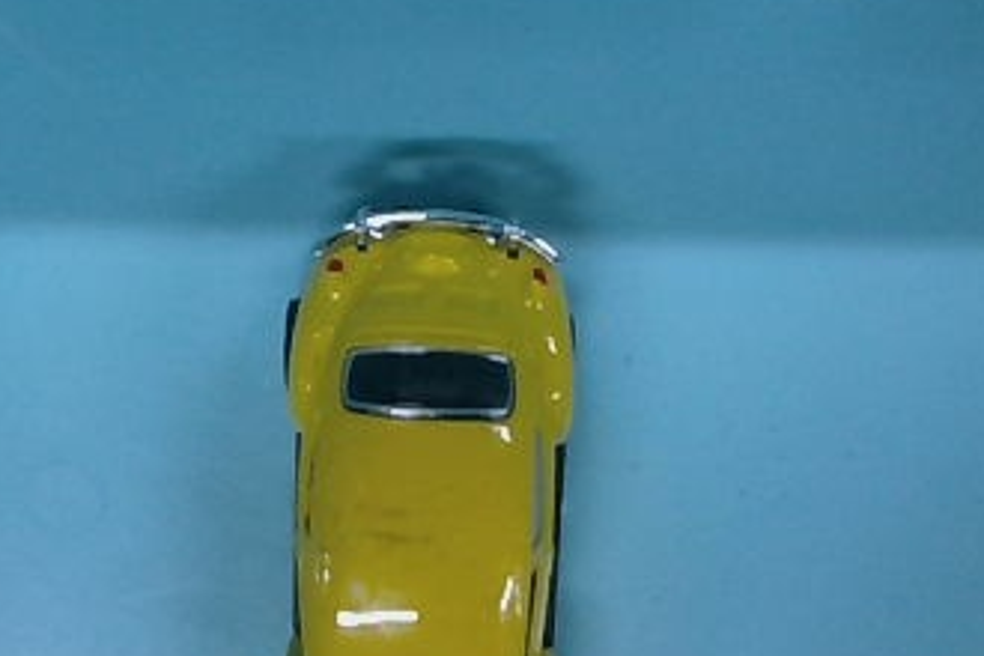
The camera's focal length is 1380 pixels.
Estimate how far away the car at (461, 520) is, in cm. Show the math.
True size: about 4.0 cm
Opposite edges: (296, 518), (559, 522)
Apparent size = sqrt((559 - 296)^2 + (522 - 518)^2) = 263 px
Distance = focal length * true size / apparent size = 1380 * 4.0 / 263 = 21.0 cm
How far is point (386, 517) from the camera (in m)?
0.207
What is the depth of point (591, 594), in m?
0.253
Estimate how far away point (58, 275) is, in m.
0.248
